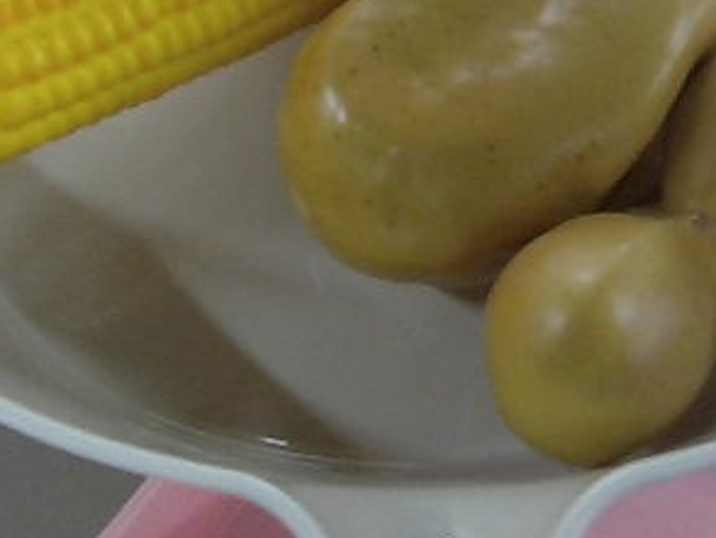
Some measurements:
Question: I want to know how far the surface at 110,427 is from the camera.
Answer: Around 17.8 centimeters

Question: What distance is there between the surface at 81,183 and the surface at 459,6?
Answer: Around 8.0 centimeters

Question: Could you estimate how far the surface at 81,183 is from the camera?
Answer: Around 21.1 centimeters

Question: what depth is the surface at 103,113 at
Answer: Around 18.6 centimeters

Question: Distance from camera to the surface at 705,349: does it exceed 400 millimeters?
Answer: No

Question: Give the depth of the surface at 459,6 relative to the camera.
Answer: Around 17.7 centimeters

